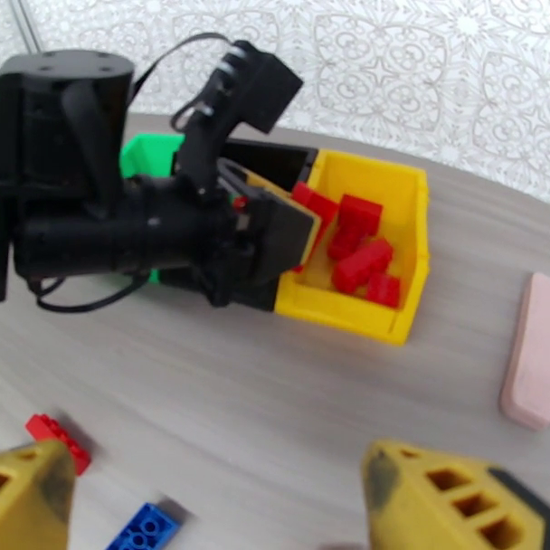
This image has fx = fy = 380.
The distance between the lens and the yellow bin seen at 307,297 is 32 cm.
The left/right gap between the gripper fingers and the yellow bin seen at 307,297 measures 7 cm right.
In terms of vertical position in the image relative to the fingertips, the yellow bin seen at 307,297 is further up.
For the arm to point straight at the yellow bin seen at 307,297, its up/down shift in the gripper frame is 7 cm down.
